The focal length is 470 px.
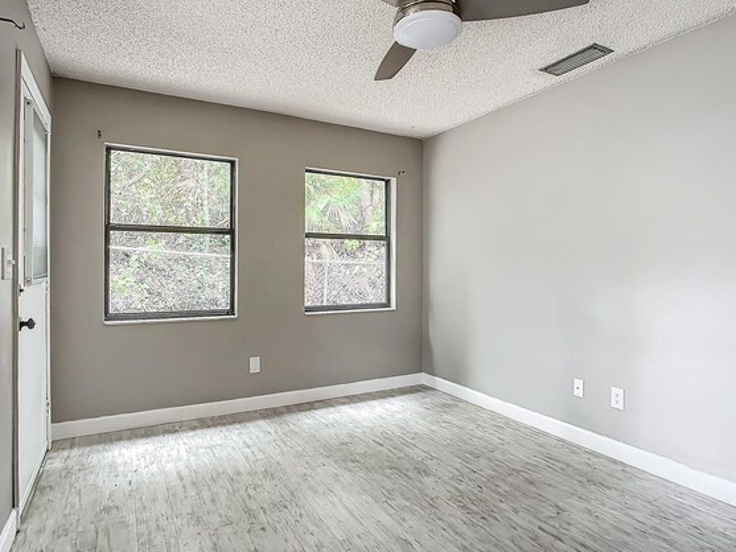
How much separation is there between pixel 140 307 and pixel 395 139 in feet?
8.90

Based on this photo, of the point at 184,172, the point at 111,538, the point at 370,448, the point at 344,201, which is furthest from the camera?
the point at 344,201

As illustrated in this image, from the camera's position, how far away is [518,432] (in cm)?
342

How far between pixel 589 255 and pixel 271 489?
2.43 metres

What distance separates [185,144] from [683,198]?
11.2 feet

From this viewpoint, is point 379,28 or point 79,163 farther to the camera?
point 79,163

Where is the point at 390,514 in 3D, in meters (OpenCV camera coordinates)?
(0.11, 1.17, 2.36)

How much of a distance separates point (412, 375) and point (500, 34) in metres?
3.22

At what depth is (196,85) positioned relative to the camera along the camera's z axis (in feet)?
11.2

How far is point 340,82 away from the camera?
3.29m

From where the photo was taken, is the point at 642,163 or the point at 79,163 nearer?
the point at 642,163

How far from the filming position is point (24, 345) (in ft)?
8.20

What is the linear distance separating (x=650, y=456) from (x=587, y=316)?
90cm

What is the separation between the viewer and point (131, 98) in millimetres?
3530

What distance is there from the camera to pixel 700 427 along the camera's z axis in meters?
2.51

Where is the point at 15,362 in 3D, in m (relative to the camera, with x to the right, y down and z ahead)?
(-1.59, 0.39, 2.23)

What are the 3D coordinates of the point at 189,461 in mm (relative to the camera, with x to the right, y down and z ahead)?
(-1091, 1139, 3004)

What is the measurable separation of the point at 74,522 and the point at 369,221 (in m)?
3.15

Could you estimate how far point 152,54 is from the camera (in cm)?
293

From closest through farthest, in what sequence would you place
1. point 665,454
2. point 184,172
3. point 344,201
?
point 665,454 → point 184,172 → point 344,201

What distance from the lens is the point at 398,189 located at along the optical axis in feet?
15.2

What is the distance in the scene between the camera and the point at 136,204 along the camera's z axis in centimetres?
363

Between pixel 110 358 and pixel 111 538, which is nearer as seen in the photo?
pixel 111 538
